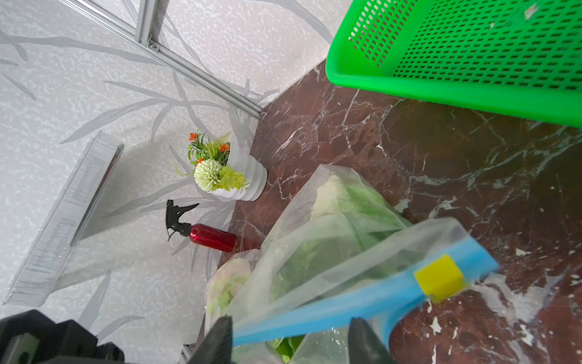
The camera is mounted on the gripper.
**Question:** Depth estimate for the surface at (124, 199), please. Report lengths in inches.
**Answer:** Estimated at 26.7 in.

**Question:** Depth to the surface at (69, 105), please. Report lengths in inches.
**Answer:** It's 25.0 in away.

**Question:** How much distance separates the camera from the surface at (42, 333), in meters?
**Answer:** The camera is 0.125 m from the surface at (42, 333).

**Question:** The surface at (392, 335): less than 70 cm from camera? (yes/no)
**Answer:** Yes.

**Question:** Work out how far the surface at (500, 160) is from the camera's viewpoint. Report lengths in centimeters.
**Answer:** Somewhere near 24.6 cm.

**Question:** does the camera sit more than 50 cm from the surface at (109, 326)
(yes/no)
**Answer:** Yes.

